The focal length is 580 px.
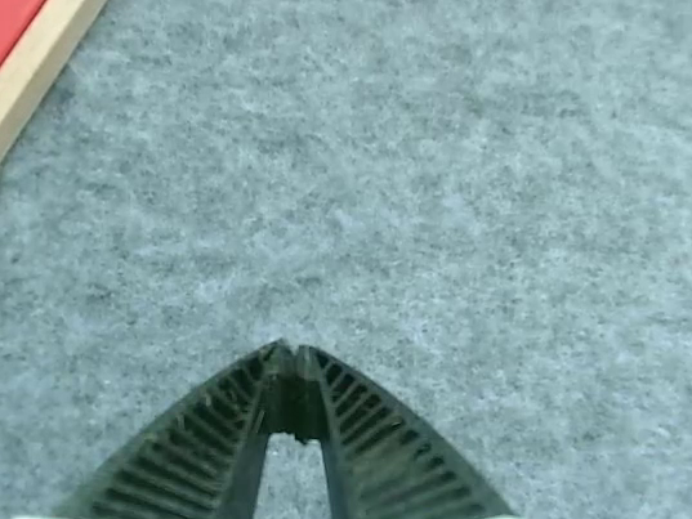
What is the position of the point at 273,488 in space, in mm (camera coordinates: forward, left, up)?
(139, 17, -54)

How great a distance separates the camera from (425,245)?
0.159 meters

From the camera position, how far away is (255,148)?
0.165 m

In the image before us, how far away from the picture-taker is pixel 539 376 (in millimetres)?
151

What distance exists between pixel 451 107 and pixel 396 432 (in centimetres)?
10.9

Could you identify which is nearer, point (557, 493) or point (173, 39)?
point (557, 493)

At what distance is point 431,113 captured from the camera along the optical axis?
172 mm

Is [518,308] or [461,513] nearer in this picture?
[461,513]

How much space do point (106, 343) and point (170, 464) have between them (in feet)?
0.225

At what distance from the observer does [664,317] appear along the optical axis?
158mm

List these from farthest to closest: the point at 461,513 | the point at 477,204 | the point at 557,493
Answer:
1. the point at 477,204
2. the point at 557,493
3. the point at 461,513

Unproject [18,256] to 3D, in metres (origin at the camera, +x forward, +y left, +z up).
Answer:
(0.152, 0.086, 0.001)

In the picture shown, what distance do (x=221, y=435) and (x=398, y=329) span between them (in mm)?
67

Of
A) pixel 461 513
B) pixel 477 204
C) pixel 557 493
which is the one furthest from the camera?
pixel 477 204

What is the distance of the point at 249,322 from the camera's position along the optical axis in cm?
15.0

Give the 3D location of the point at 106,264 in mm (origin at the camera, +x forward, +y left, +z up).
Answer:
(152, 63, -1)

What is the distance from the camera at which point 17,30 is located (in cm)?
16.0

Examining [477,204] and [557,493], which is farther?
[477,204]

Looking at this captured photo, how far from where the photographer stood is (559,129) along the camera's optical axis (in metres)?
0.173

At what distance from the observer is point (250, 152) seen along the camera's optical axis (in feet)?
0.538

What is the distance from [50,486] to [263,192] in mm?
89

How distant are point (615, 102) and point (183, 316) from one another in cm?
14.1

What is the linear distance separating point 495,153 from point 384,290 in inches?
2.10
